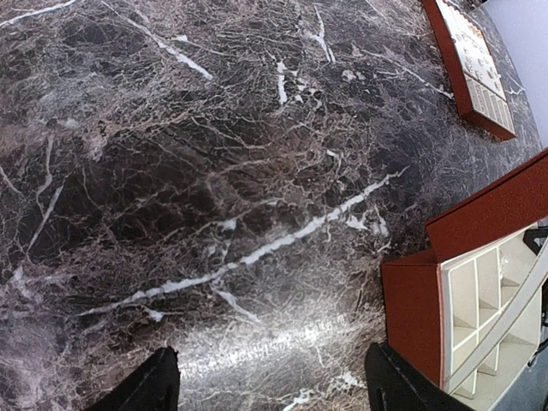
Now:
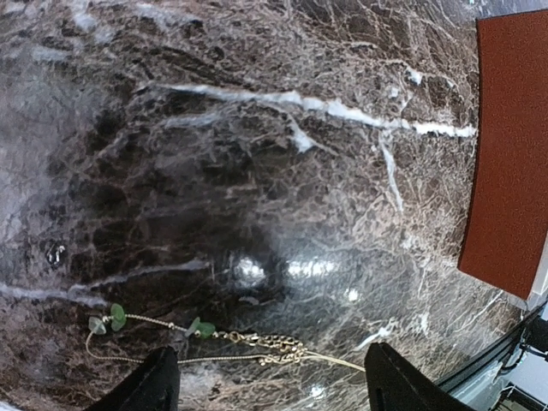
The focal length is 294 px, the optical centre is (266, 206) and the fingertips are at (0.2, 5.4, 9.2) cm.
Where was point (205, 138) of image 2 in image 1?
[104, 333]
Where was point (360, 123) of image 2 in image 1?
[191, 286]
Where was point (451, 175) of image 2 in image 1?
[307, 271]
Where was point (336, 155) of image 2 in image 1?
[182, 313]
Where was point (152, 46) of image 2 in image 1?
[61, 298]
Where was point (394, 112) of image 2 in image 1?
[217, 264]
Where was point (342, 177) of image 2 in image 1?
[193, 324]
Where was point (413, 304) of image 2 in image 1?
[321, 373]
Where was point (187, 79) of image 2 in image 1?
[83, 308]
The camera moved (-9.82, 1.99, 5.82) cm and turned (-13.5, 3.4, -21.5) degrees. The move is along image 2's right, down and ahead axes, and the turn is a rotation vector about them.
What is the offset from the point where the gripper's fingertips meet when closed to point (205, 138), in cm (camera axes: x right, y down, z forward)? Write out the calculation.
Same point in image 1: (104, 333)
Lens distortion: too large to triangulate
Depth by eye ≈ 8.7 cm
Right of the camera = (x - centre x) · depth / focal length = (205 - 266) · 8.7 / 294 = -1.8 cm
Down from the camera = (y - centre y) · depth / focal length = (138 - 206) · 8.7 / 294 = -2.0 cm
Offset = (right, down, depth) - fingertips = (-1.8, -2.0, 8.7) - (0.2, 5.4, 9.2) = (-2.0, -7.4, -0.5) cm
Between the fingers? no
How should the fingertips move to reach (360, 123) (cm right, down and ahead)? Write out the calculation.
Same point in image 1: (191, 286)
Lens distortion: small
Without the rotation = (191, 286) rotated by (13.5, -3.4, 21.5) degrees = (163, 181)
Disparity in x = 163 - 360 = -197 px
Pixels from centre = 163 - 266 = -103 px
Depth = (focal length · move right - pixels from centre · move ahead) / disparity = (294 · (-9.82) - (-103) · 5.82) / (-197) = (-2887.08 - (-599.46)) / (-197) = -2287.62 / (-197) = 11.6 cm
Right of the camera ≈ 4.0 cm
Down from the camera ≈ -3.5 cm
Offset = (right, down, depth) - fingertips = (4.0, -3.5, 11.6) - (0.2, 5.4, 9.2) = (3.8, -8.9, 2.4) cm
Between the fingers? no
